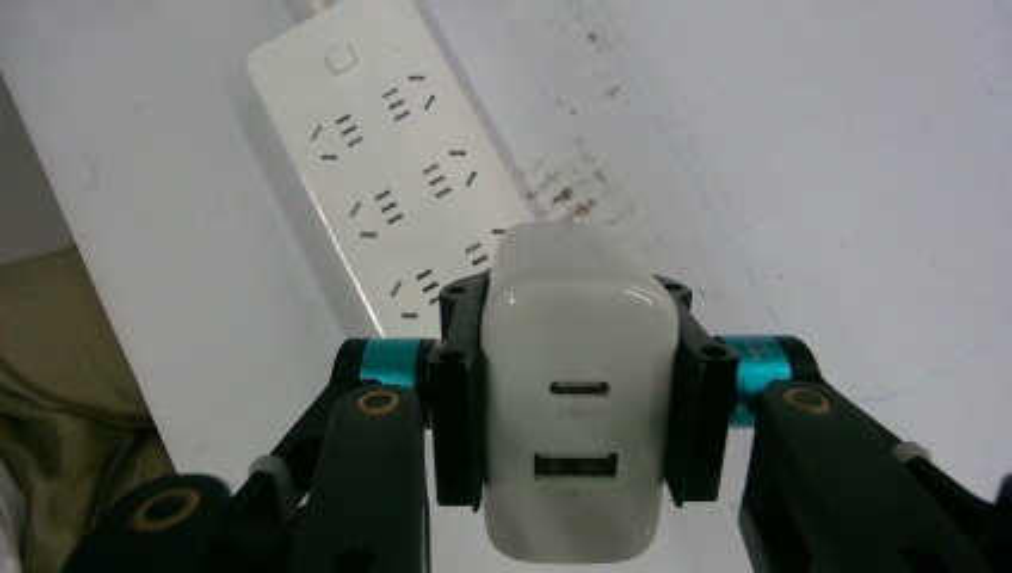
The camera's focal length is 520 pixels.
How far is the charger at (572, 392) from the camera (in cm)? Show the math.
Real span ≈ 2.8 cm
Endpoints: (488, 392), (669, 392)
Apparent span = 669 − 488 = 181 px
Depth = focal length × real span ÷ apparent span = 520 × 2.8 ÷ 181 = 8.0 cm
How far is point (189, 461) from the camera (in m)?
0.261
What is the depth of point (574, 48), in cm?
26.9
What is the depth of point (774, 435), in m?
0.066
